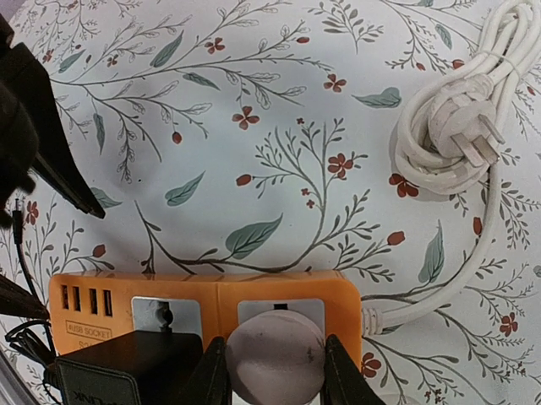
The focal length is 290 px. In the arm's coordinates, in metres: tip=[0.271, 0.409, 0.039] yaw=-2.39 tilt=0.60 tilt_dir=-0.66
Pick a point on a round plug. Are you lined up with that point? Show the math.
Round plug: at (274, 348)
Going straight down, the gripper lands at: (275, 349)
Error right in the picture ≈ 0.001 m
Error up in the picture ≈ 0.004 m
Picture right, in the arm's axes = (cos(yaw), sin(yaw)) = (cos(-2.39), sin(-2.39)) = (-0.731, -0.683)
Picture up, in the arm's axes = (-sin(yaw), cos(yaw)) = (0.683, -0.731)
Move = error right × picture right + error up × picture up = 0.001 × (-0.731, -0.683) + 0.004 × (0.683, -0.731) = (0.002, -0.004) m
Goal = tip + move = (0.271, 0.409) + (0.002, -0.004) = (0.273, 0.405) m
Distance to move = √(0.002² + (-0.004)²) = 0.004 m
Lined up (within 0.02 m)? 0.004 < 0.02, so yes
